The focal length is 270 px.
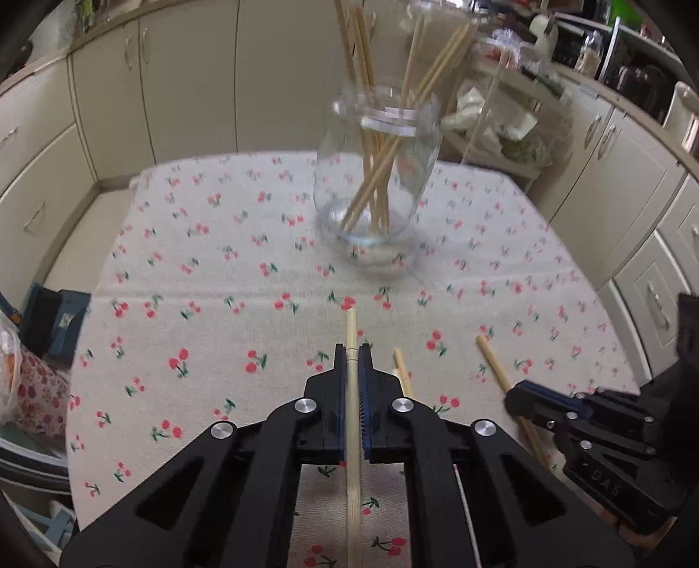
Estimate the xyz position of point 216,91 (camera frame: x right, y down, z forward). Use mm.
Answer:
(-440, -649, 651)

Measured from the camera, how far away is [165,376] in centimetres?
12.4

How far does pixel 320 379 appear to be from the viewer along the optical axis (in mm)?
97

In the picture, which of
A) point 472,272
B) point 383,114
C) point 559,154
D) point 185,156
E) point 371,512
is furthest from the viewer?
point 185,156

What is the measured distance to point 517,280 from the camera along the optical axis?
0.727 feet

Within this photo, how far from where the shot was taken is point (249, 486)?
4.7cm

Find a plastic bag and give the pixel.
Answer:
(14, 376)

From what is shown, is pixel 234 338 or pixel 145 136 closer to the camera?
pixel 234 338

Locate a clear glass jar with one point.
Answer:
[376, 175]

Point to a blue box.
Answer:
[57, 323]

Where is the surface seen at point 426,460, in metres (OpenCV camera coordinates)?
(0.020, 0.045, 0.056)

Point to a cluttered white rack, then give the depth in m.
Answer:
(503, 127), 0.586 m

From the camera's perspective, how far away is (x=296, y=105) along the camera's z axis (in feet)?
2.475

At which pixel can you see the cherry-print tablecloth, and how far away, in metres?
[219, 271], 0.176 metres

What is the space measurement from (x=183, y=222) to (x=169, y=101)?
88.1 centimetres

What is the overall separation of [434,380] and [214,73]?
0.997 metres

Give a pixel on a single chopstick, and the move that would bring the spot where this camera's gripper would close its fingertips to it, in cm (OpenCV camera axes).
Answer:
[351,323], offset (0.2, -1.3, 1.6)

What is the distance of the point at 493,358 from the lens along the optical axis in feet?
0.544

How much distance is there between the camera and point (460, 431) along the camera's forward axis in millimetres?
72

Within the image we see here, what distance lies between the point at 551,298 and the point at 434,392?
6.93 inches

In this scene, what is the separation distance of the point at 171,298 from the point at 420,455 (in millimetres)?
172

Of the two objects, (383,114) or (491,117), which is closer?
(383,114)

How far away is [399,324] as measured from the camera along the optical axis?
175 millimetres
